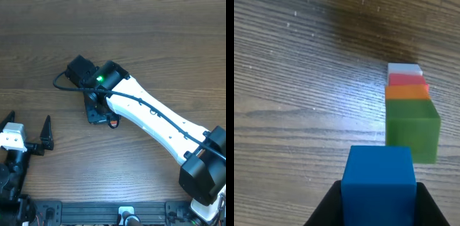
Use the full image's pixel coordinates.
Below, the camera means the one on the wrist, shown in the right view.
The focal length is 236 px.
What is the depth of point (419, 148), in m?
0.116
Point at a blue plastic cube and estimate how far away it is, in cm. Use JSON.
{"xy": [378, 173], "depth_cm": 8.5}
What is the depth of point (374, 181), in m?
0.082
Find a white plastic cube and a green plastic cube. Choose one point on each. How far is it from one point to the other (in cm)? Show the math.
White plastic cube: at (405, 68), depth ≈ 18.5 cm
Green plastic cube: at (412, 135), depth ≈ 11.3 cm
Gap in the image plane ≈ 4.9 cm
Depth gap = 18.5 − 11.3 = 7.2 cm
Straight-line distance = √(gap in the image plane² + depth gap²) = √(4.9² + 7.2²) = 8.7 cm
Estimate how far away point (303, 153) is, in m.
0.238
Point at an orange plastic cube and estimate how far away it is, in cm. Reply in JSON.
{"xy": [407, 92], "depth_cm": 14.1}
